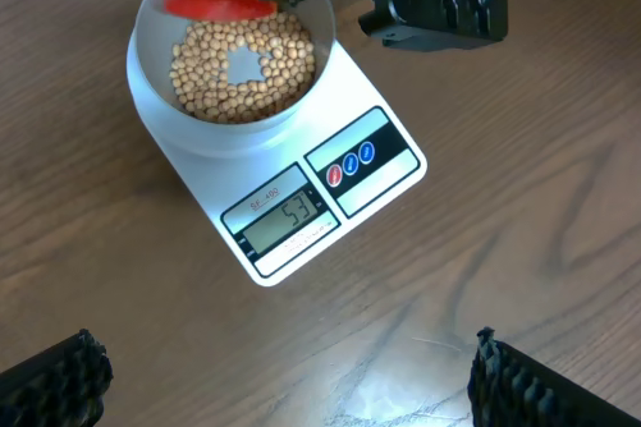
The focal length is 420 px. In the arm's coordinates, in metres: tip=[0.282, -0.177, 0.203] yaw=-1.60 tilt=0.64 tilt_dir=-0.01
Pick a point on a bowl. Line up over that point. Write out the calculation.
Bowl: at (146, 100)
Going straight down, the gripper lands at: (294, 315)
Offset right in the picture ≈ -0.090 m
Offset up in the picture ≈ 0.130 m
Picture right, in the arm's axes = (cos(yaw), sin(yaw)) = (cos(-1.60), sin(-1.60)) = (-0.029, -1.000)
Picture up, in the arm's axes = (-sin(yaw), cos(yaw)) = (1.000, -0.029)
Move = offset right × picture right + offset up × picture up = -0.090 × (-0.029, -1.000) + 0.130 × (1.000, -0.029) = (0.133, 0.086) m
Goal = tip + move = (0.282, -0.177) + (0.133, 0.086) = (0.415, -0.091) m
Length of the move = √(0.133² + 0.086²) = 0.158 m
Lined up before the move (within 0.02 m)? 0.158 ≥ 0.02, so no
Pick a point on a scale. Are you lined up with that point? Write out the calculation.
Scale: at (205, 178)
Going straight down, the gripper lands at: (294, 315)
Offset right in the picture ≈ -0.063 m
Offset up in the picture ≈ 0.094 m
Picture right, in the arm's axes = (cos(yaw), sin(yaw)) = (cos(-1.60), sin(-1.60)) = (-0.029, -1.000)
Picture up, in the arm's axes = (-sin(yaw), cos(yaw)) = (1.000, -0.029)
Move = offset right × picture right + offset up × picture up = -0.063 × (-0.029, -1.000) + 0.094 × (1.000, -0.029) = (0.096, 0.060) m
Goal = tip + move = (0.282, -0.177) + (0.096, 0.060) = (0.378, -0.117) m
Length of the move = √(0.096² + 0.060²) = 0.113 m
Lined up (within 0.02 m)? 0.113 ≥ 0.02, so no
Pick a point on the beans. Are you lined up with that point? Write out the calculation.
Beans: at (211, 81)
Going straight down, the gripper lands at: (294, 315)
Offset right in the picture ≈ -0.057 m
Offset up in the picture ≈ 0.155 m
Picture right, in the arm's axes = (cos(yaw), sin(yaw)) = (cos(-1.60), sin(-1.60)) = (-0.029, -1.000)
Picture up, in the arm's axes = (-sin(yaw), cos(yaw)) = (1.000, -0.029)
Move = offset right × picture right + offset up × picture up = -0.057 × (-0.029, -1.000) + 0.155 × (1.000, -0.029) = (0.157, 0.053) m
Goal = tip + move = (0.282, -0.177) + (0.157, 0.053) = (0.439, -0.124) m
Length of the move = √(0.157² + 0.053²) = 0.166 m
Lined up (within 0.02 m)? 0.166 ≥ 0.02, so no
